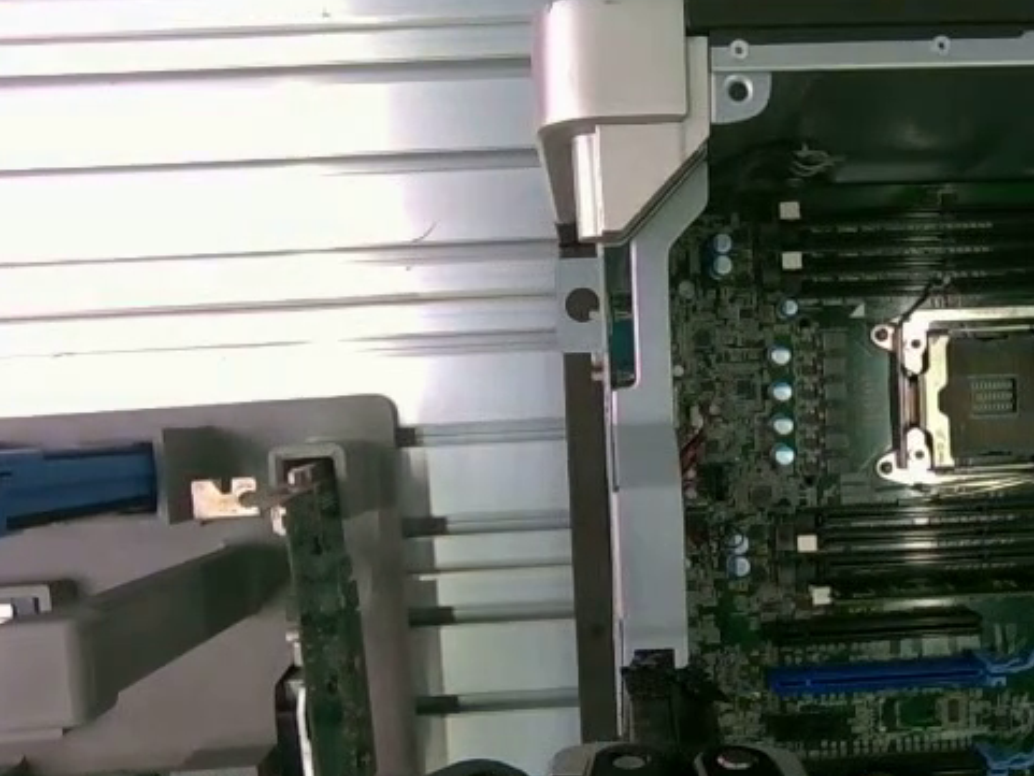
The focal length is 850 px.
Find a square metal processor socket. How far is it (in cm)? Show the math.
Pixel: (989, 381)
Opposite edges: (988, 309), (994, 483)
Span in the image = √((994 - 988)² + (483 - 309)²) = 174 px
Physical span ≈ 7.4 cm
Depth = focal length × physical span / span in the image = 850 × 7.4 / 174 = 36.1 cm
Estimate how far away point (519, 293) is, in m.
0.370
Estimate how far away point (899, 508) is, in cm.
35.7
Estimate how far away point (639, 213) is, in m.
0.207
